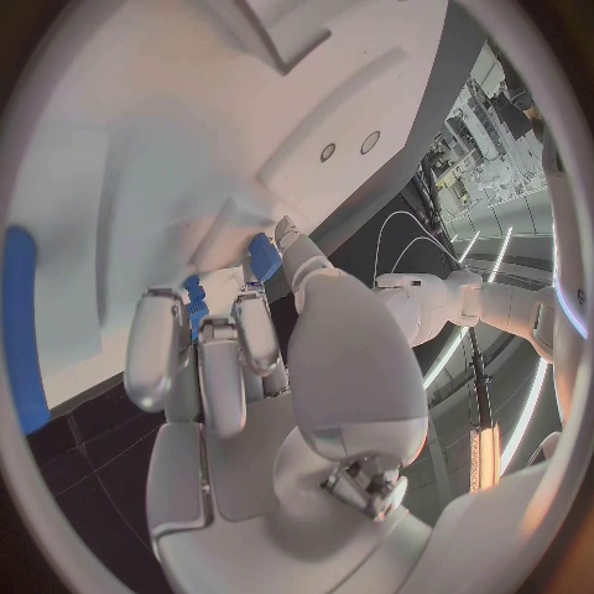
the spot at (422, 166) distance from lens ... 44 cm
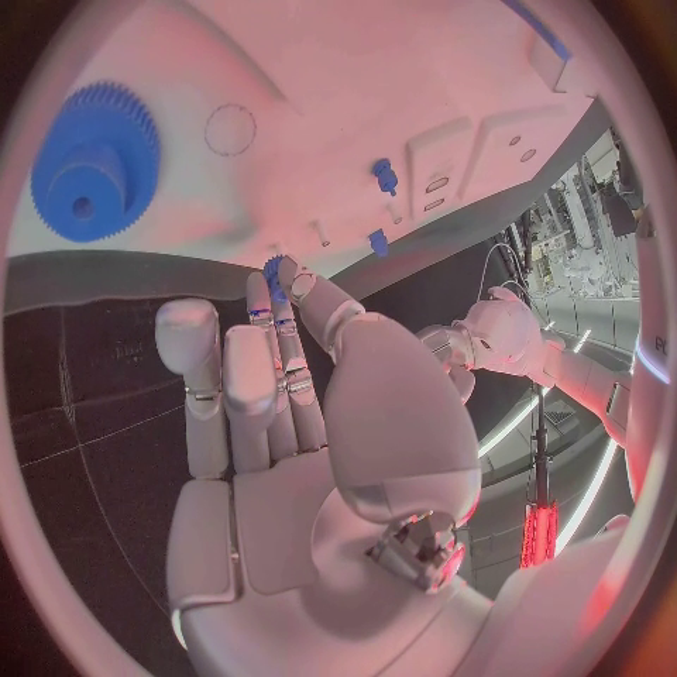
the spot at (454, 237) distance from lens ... 36 cm
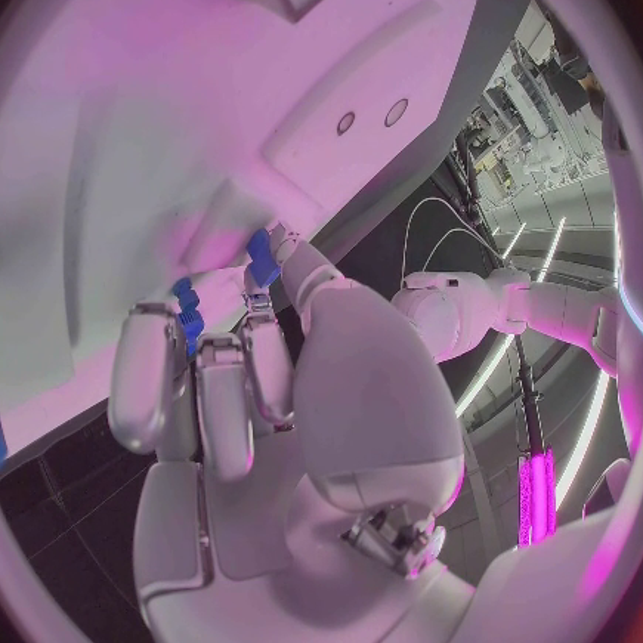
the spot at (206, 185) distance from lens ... 7 cm
